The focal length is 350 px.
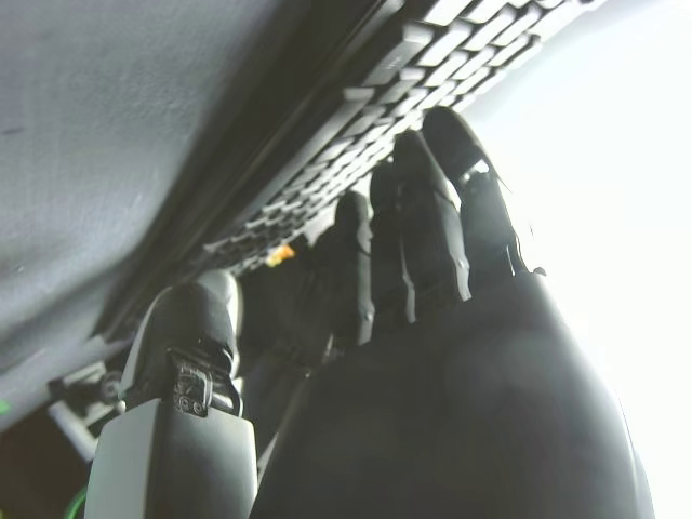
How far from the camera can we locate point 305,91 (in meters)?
0.10

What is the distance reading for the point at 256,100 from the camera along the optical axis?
4.33 inches

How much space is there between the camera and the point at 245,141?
121mm

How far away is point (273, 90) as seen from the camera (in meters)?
0.10

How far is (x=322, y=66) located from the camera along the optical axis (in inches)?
3.74

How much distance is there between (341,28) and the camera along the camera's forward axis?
8.8 centimetres

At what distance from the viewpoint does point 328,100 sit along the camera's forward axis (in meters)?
0.11
